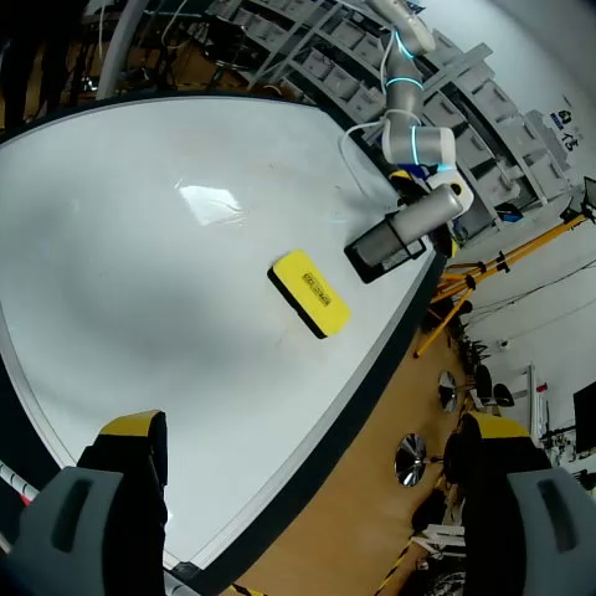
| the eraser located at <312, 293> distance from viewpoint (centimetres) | 31 |
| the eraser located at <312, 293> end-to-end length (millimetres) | 113 |
